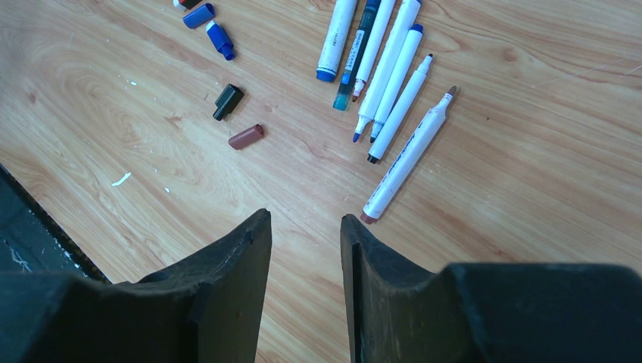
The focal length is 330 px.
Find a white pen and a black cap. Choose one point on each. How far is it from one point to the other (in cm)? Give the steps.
White pen: pixel (413, 38), depth ≈ 22.2 cm
Black cap: pixel (228, 100), depth ≈ 28.3 cm
Difference across the image ≈ 14.7 cm
Depth difference = 28.3 - 22.2 = 6.1 cm
Total distance = √(difference across the image² + depth difference²) = √(14.7² + 6.1²) = 15.9 cm
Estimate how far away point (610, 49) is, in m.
0.19
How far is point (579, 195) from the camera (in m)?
0.19
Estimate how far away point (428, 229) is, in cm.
22.8
